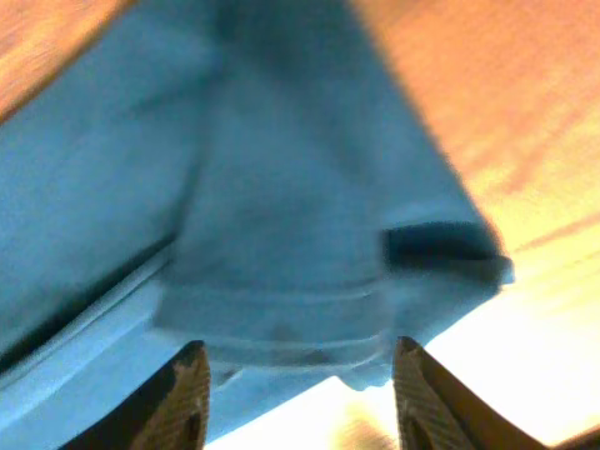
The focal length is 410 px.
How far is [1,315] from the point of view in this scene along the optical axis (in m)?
0.229

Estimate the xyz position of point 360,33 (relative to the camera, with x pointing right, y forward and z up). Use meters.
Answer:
(0.027, 0.181, 0.086)

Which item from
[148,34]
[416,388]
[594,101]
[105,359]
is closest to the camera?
[416,388]

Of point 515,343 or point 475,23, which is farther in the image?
point 515,343

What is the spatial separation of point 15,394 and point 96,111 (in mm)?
169

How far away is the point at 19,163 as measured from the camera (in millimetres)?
197

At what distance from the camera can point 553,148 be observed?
208mm

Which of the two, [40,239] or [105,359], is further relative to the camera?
[105,359]

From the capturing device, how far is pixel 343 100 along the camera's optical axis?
7.19 inches

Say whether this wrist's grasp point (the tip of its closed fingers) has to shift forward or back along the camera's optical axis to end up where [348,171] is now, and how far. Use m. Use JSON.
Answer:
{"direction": "forward", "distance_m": 0.093}

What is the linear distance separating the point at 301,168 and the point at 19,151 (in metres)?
0.138

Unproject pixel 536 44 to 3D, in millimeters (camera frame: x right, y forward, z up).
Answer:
(111, 189, 85)

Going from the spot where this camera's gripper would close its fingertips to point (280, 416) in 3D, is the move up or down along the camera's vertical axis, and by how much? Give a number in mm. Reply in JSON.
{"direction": "down", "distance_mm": 93}

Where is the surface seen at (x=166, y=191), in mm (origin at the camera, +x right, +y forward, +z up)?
(-67, 204, 17)

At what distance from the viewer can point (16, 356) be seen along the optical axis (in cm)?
23.5

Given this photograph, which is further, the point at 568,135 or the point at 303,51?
the point at 568,135

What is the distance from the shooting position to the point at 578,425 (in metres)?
0.283

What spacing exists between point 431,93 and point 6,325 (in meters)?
0.265

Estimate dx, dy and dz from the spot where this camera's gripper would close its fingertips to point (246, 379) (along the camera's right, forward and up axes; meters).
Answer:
(-0.032, 0.150, -0.059)

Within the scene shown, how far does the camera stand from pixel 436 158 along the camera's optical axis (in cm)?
20.6

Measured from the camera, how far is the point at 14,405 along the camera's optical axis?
0.234m

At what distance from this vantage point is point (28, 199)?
0.669 feet

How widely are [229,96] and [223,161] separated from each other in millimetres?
30

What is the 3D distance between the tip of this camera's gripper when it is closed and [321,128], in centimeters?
11.8

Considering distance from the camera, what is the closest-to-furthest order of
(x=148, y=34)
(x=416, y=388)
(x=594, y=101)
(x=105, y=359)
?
(x=416, y=388), (x=148, y=34), (x=594, y=101), (x=105, y=359)

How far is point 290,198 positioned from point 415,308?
0.303 feet

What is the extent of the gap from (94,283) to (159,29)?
0.447ft
